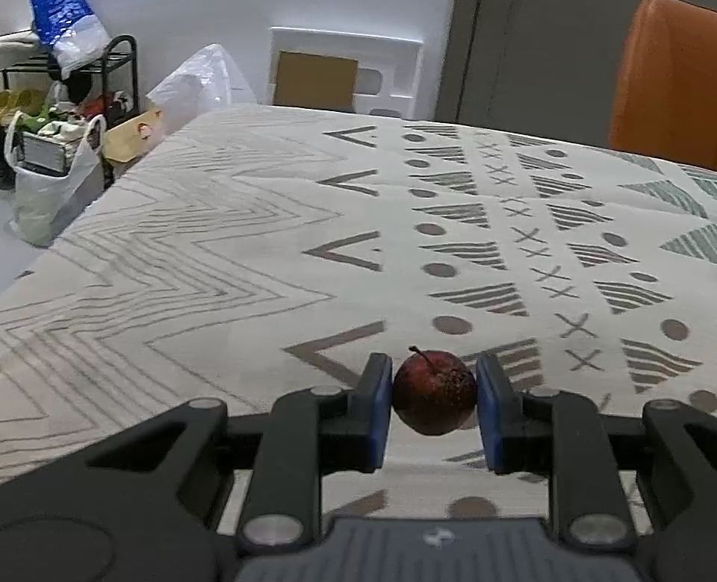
Is the tablecloth at <203, 215> or is the dark red fruit at <434, 392> the farther one from the camera?
tablecloth
Which is the far one, the surface at <715, 298> or the surface at <582, 11>?
surface at <582, 11>
How far off is the dark red fruit at <434, 392> from the tablecloth at <203, 215> in m? Just the number.
0.236
How far is the surface at <430, 268> from where the picture was taken in m? Just the number.
0.296
the surface at <388, 515> vs the surface at <479, 46>, which is further away
surface at <479, 46>
Of the two, the surface at <332, 219> and the surface at <449, 312>, which is closest to the camera?
surface at <449, 312>
